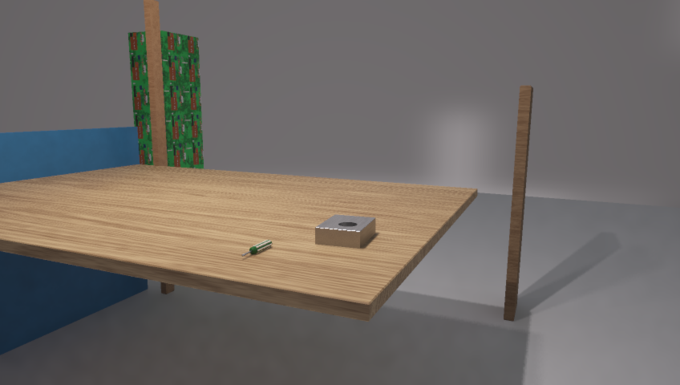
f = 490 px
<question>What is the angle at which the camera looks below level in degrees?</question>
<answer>Approx. 10 deg.</answer>
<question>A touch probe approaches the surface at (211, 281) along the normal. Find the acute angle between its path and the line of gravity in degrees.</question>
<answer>Approx. 90 deg.</answer>
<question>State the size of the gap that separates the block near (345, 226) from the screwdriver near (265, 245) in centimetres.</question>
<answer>Approx. 9 centimetres.</answer>
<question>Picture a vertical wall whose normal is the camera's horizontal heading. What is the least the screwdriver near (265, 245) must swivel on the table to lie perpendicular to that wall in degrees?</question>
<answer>Approx. 24 deg.</answer>
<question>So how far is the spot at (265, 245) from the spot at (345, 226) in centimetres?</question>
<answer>Approx. 17 centimetres.</answer>
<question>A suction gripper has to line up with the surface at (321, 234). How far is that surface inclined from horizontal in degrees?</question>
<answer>Approx. 90 deg.</answer>
